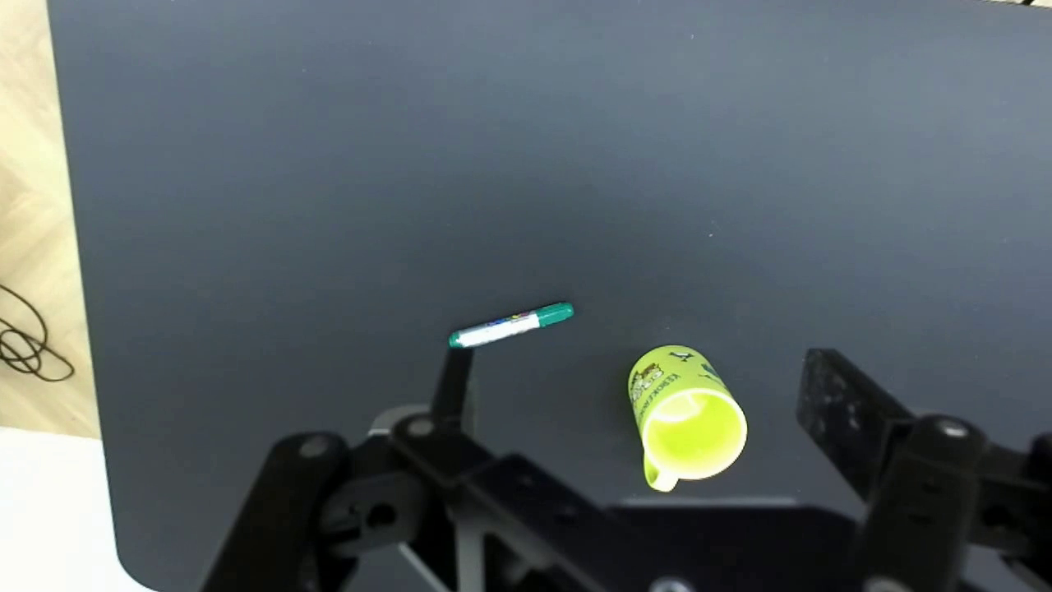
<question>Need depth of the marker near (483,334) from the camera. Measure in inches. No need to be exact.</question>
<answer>About 22 inches</answer>
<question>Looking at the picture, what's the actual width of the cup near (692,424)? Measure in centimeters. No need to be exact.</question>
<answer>About 9 centimeters</answer>
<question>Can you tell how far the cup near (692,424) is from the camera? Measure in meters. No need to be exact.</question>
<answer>About 0.57 meters</answer>
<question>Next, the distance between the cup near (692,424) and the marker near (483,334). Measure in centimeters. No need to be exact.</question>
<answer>About 21 centimeters</answer>
